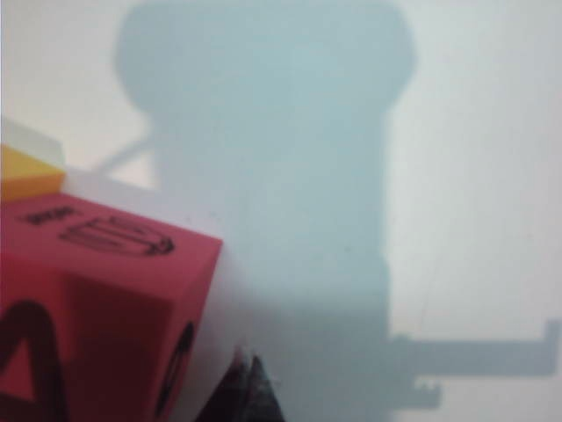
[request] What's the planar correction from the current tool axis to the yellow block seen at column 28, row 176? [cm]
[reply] It's 5.9 centimeters to the left and 3.5 centimeters up in the gripper's frame.
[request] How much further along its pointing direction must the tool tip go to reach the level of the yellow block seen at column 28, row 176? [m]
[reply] About 0.030 meters, forward only.
